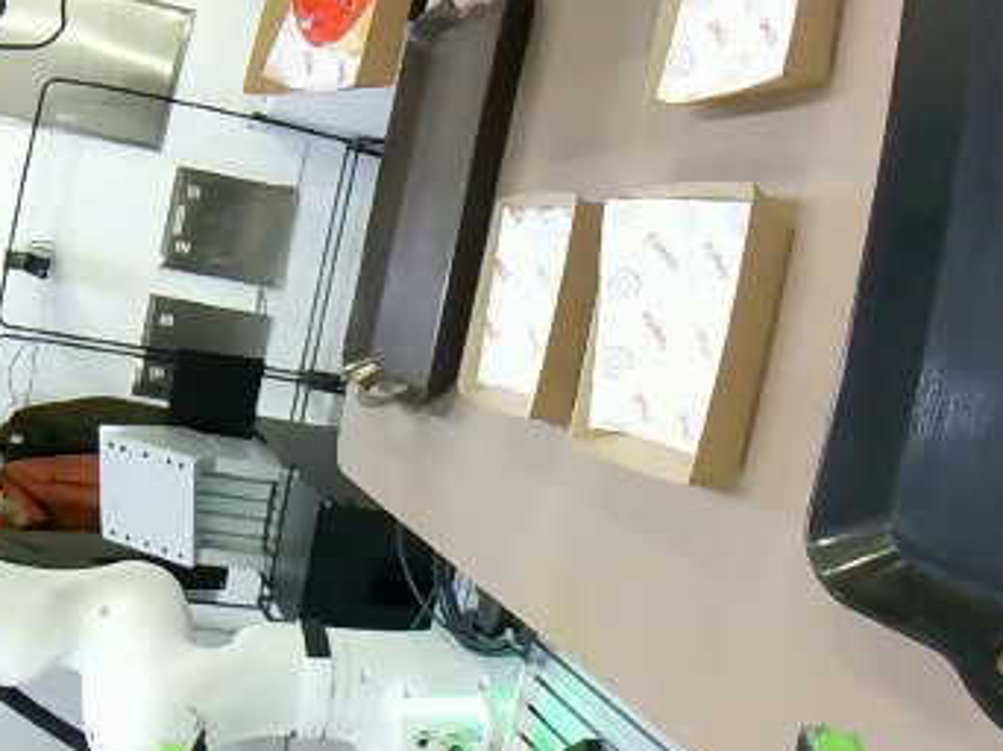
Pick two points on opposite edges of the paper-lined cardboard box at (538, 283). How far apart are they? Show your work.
Real size: about 15.0 cm
Endpoints: (512, 416), (556, 194)
Apparent size = sqrt((556 - 512)^2 + (416 - 194)^2) = 226 px
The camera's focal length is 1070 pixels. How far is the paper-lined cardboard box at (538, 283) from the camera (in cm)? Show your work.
Distance = focal length * real size / apparent size = 1070 * 15.0 / 226 = 71.0 cm
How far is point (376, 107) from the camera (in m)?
4.331
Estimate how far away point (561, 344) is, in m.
0.654
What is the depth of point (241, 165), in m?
4.222
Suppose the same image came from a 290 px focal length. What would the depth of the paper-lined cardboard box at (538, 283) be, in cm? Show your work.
Distance = focal length * real size / apparent size = 290 * 15.0 / 226 = 19.2 cm
